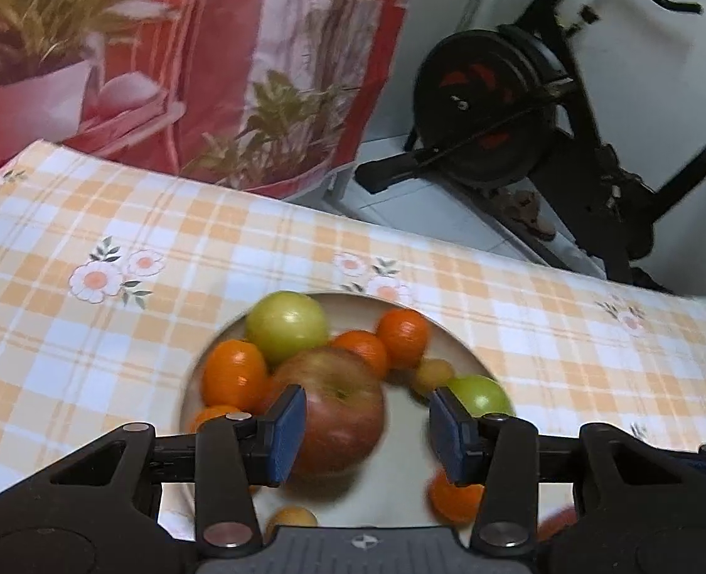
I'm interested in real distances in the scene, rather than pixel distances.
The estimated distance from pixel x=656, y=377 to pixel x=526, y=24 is 42.4 in.
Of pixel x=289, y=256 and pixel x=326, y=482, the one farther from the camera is pixel x=289, y=256.
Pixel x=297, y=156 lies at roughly 33.2 in from the camera.
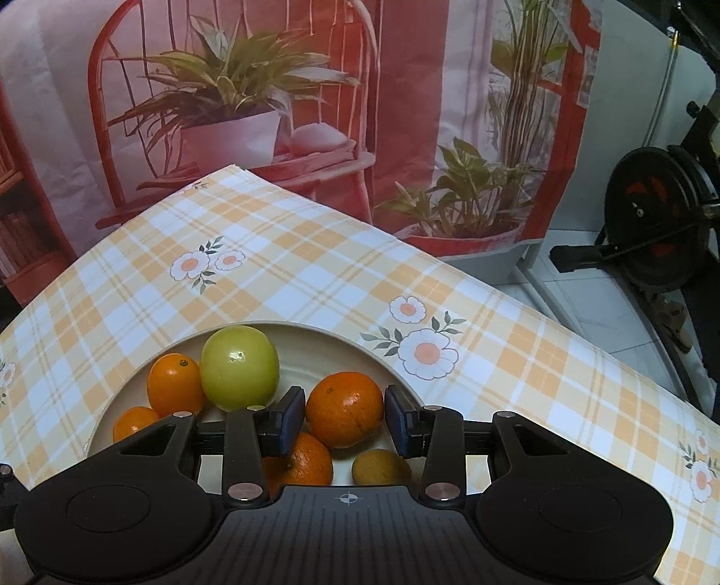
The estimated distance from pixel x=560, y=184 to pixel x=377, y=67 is 20.4 in.
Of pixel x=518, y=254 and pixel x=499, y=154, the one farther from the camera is pixel x=518, y=254.
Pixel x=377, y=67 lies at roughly 15.3 in from the camera.
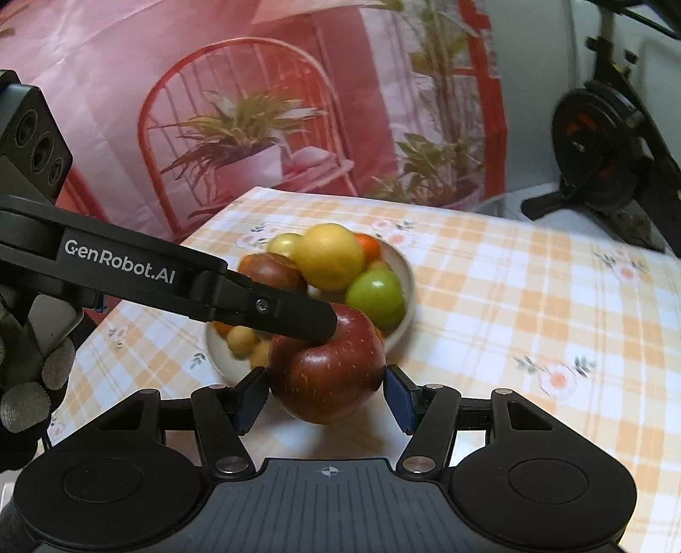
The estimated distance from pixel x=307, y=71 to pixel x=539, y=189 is 47.4 in.
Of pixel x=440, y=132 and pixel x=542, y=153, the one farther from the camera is pixel x=542, y=153.
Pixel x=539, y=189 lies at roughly 45.5 in from the camera.
